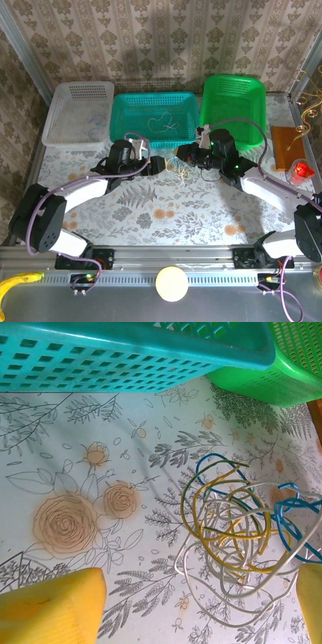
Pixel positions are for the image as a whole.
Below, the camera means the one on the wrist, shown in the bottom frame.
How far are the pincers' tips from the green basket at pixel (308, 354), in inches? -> about 17.4 inches
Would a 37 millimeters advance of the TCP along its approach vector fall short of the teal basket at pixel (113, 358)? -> yes
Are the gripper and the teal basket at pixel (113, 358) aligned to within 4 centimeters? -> no
